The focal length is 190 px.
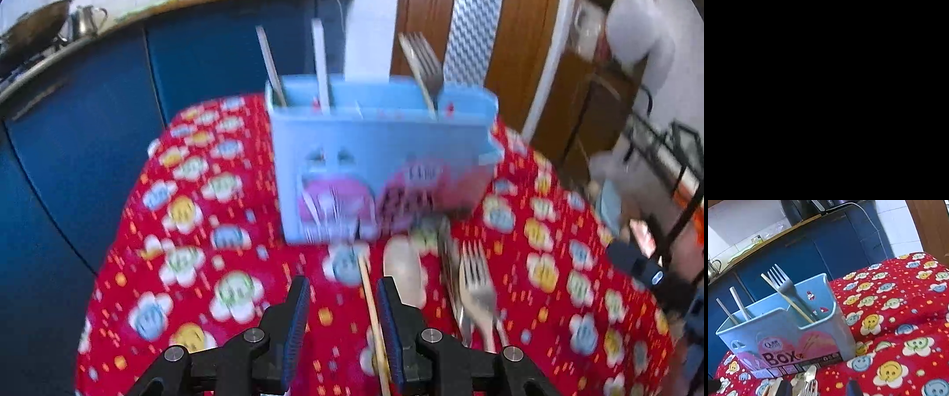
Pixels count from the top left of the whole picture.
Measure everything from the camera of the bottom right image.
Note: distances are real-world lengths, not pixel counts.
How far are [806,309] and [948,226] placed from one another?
137.2cm

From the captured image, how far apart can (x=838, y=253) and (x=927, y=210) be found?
30.03 inches

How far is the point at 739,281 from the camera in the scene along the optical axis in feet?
2.62

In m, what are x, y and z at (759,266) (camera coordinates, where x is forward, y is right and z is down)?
(0.864, -0.319, -0.158)

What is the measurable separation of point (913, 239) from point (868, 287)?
1.27 m

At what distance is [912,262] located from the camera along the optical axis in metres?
0.44

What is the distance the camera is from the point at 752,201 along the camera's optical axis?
1318mm

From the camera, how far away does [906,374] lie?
18.2cm

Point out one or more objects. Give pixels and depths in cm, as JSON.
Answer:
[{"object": "light-blue utensil box", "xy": [786, 335], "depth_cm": 23.8}, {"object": "red smiley-flower cloth", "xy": [927, 386], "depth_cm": 15.4}, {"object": "blue counter", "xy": [786, 251], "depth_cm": 95.8}]

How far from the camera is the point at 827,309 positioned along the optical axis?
285 millimetres

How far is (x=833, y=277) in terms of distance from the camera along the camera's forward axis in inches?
46.00

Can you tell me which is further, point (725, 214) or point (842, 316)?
point (725, 214)

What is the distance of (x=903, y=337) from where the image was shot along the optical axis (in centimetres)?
24.9

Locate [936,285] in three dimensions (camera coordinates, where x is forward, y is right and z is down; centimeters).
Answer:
(30.3, 19.0, -3.1)

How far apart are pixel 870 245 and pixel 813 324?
1309mm

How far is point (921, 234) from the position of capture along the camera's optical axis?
132.8 centimetres

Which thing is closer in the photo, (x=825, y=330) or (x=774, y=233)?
(x=825, y=330)

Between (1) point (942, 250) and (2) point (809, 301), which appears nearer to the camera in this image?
(2) point (809, 301)
